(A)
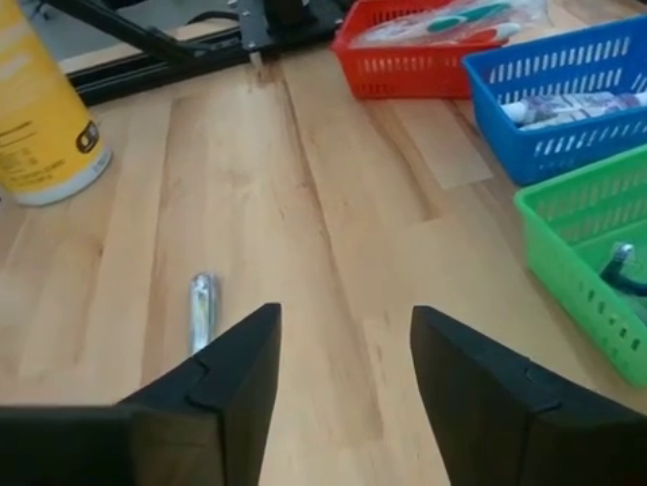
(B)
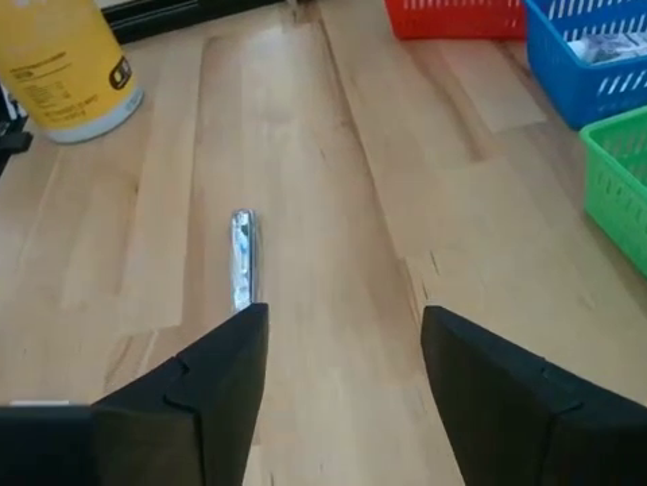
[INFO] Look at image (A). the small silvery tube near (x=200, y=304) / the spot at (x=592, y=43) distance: 14.2 in
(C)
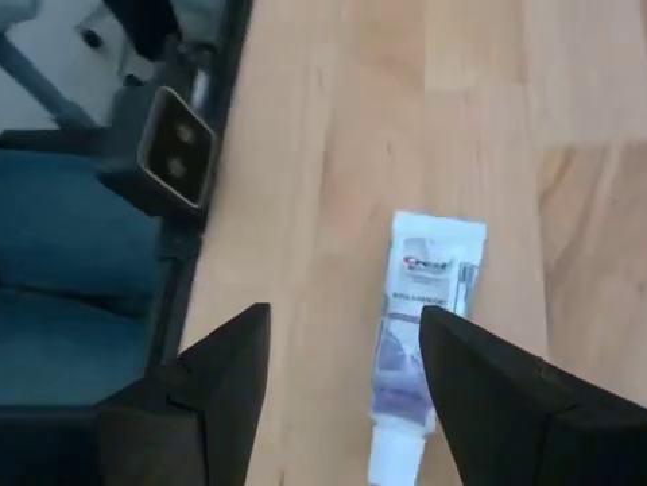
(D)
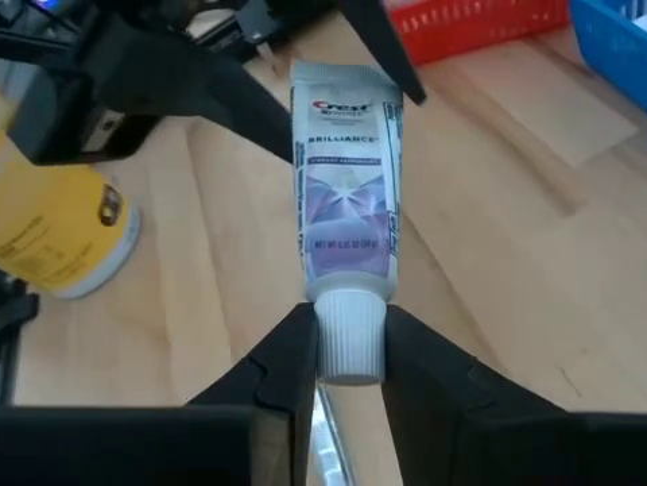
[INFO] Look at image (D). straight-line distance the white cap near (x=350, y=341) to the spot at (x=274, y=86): 14.4 in
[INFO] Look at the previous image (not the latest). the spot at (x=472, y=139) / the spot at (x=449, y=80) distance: 1.4 in
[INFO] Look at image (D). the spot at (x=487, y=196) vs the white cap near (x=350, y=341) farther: The spot at (x=487, y=196)
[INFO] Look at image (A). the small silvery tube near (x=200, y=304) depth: 11.5 in
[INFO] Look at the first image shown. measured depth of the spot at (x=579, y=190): 9.8 in
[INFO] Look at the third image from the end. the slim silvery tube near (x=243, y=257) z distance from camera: 11.1 in
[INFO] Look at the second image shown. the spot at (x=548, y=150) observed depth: 11.8 in
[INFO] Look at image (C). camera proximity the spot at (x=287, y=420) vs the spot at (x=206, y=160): The spot at (x=287, y=420)
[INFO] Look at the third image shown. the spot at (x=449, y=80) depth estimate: 8.2 in
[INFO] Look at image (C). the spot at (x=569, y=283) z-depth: 6.3 in
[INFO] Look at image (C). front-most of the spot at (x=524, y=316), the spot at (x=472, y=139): The spot at (x=524, y=316)
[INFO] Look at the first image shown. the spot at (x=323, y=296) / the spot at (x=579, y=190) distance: 6.4 in
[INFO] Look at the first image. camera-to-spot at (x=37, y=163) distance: 15.2 in
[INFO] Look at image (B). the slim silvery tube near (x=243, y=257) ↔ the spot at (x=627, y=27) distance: 13.5 in
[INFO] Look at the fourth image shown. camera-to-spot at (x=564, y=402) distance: 7.6 in
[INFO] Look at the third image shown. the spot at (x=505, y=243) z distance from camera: 6.8 in
